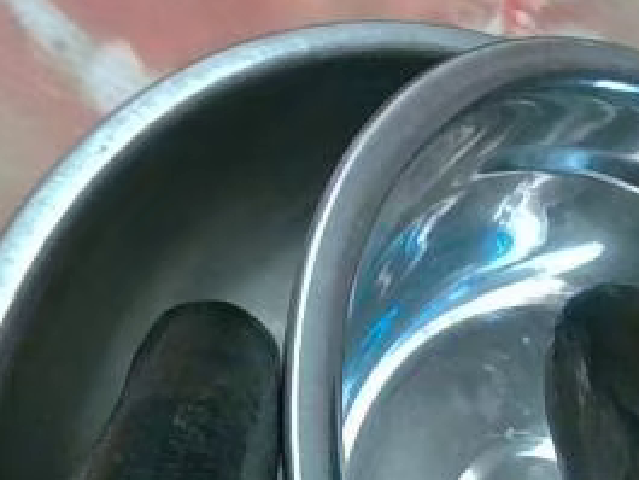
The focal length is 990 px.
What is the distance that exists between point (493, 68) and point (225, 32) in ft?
0.25

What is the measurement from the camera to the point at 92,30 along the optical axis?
175mm

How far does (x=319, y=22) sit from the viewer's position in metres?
0.20

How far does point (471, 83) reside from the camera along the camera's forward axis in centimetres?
12.3

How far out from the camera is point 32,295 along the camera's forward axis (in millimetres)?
137

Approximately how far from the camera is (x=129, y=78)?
0.563 feet

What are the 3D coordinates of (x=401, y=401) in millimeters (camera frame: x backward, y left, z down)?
(-139, -12, 23)

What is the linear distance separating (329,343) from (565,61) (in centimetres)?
6.2

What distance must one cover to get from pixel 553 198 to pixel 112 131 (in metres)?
0.07

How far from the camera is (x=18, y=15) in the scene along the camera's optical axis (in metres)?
0.17

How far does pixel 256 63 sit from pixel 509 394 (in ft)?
0.24

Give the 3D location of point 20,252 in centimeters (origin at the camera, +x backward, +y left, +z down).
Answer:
(-14.0, 4.2, 0.2)

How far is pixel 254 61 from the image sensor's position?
0.17 meters

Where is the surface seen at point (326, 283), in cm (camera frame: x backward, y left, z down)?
(-9.8, -0.1, 0.4)

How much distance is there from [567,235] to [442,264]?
23mm

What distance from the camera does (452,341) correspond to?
0.475 ft

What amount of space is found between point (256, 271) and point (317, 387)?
0.07 meters

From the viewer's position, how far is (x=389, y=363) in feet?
0.45
